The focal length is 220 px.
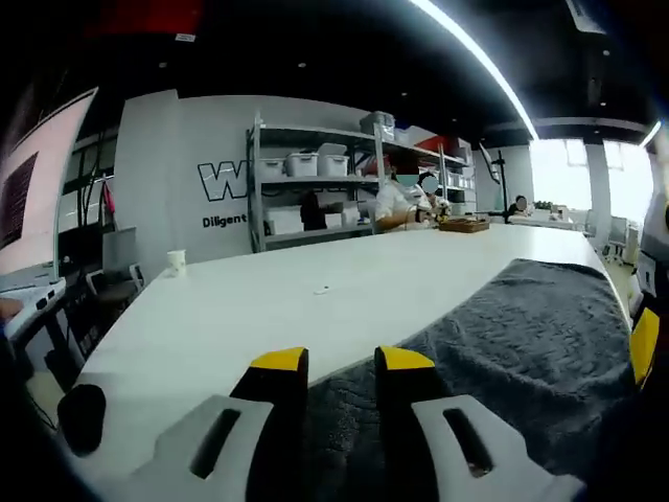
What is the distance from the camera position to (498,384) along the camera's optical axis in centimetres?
13.5

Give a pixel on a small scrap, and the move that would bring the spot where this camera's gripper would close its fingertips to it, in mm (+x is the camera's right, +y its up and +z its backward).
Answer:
[322, 290], offset (-31, -33, -335)

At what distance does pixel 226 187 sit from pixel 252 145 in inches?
23.27

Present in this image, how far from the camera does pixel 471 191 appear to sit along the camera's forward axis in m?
4.44

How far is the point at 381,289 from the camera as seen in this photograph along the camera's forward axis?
0.44 meters

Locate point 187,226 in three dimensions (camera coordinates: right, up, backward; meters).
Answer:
(-1.734, 0.274, -2.116)

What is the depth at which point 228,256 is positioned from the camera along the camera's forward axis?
2.46m

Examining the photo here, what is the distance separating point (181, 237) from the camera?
2.08 metres

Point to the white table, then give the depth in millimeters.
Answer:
(261, 303), 397 millimeters

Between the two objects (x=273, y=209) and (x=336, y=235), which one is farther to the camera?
(x=336, y=235)

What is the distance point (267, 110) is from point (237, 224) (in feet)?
5.21

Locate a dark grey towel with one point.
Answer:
(523, 335)

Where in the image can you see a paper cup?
(176, 261)

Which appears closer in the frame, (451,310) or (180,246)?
(451,310)

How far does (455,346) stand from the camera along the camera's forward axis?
20.6cm

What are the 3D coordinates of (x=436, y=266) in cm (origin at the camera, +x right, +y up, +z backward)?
(26.5, -4.3, -55.8)

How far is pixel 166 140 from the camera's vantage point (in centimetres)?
175.5

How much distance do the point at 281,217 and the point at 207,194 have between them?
97.7 cm

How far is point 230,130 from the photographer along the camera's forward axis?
2.24 m

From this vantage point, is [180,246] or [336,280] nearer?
[336,280]

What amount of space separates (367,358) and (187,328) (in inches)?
11.28
